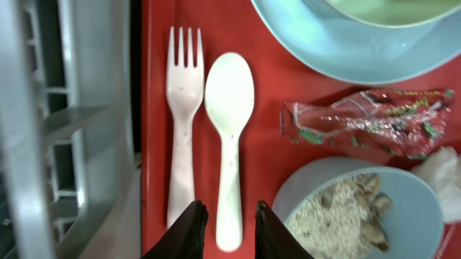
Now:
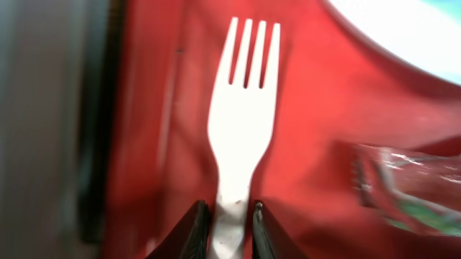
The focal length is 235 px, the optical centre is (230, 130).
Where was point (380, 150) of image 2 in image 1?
[293, 104]
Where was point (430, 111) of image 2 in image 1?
[319, 81]
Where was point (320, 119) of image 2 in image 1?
[263, 88]
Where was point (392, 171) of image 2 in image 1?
[298, 115]
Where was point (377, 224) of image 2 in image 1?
[291, 142]
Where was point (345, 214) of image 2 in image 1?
[275, 138]
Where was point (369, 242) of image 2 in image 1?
[287, 151]
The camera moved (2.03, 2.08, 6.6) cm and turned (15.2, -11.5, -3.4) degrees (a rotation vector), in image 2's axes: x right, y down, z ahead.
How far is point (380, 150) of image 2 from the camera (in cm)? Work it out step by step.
In image 1: (293, 104)
Lens distortion: small
Without the rotation = (293, 104) rotated by (-15.2, 11.5, 3.4) degrees = (348, 173)
Parallax in x = 348 - 380 = -32 px
Pixels from centre = 348 - 230 = 118 px
Depth = (focal length * move right - pixels from centre * move ahead) / parallax = (235 * 2.03 - 118 * 6.6) / (-32) = (477.05 - 778.8) / (-32) = -301.75 / (-32) = 9.4 cm
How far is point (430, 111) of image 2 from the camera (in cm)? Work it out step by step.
In image 1: (319, 81)
Lens distortion: small
Without the rotation = (319, 81) rotated by (-15.2, 11.5, 3.4) degrees = (377, 150)
Parallax in x = 377 - 430 = -53 px
Pixels from centre = 377 - 230 = 147 px
Depth = (focal length * move right - pixels from centre * move ahead) / parallax = (235 * 2.03 - 147 * 6.6) / (-53) = (477.05 - 970.2) / (-53) = -493.15 / (-53) = 9.3 cm
